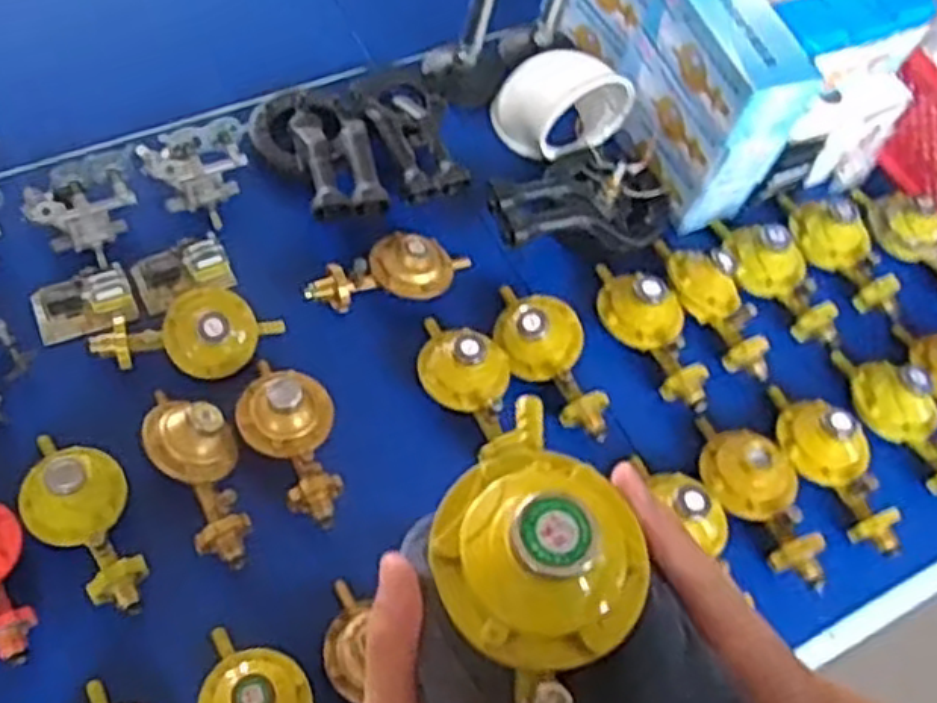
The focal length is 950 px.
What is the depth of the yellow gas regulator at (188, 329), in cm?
87.0
